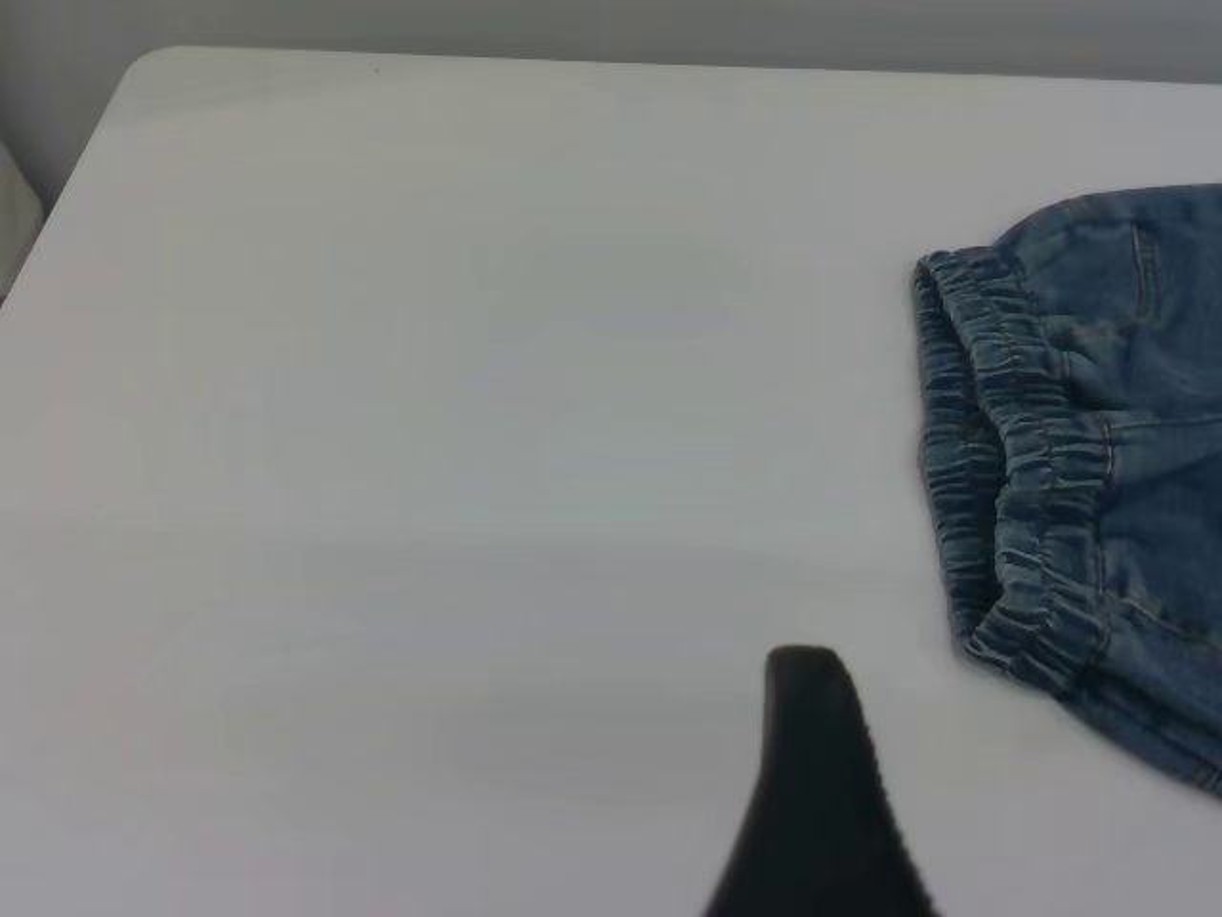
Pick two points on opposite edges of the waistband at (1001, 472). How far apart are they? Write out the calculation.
True size ~ 7.7 cm
Edges: (927, 476), (1110, 468)
Size in the image = sqrt((1110 - 927)**2 + (476 - 468)**2) = 183 px
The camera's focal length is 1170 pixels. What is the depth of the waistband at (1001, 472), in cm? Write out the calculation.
Distance from the camera = focal length * true size / size in the image = 1170 * 7.7 / 183 = 49.2 cm
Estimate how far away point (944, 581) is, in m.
0.501
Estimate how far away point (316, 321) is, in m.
0.588
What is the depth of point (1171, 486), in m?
0.521
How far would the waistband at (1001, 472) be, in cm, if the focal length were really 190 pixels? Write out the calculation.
Distance from the camera = focal length * true size / size in the image = 190 * 7.7 / 183 = 8.0 cm
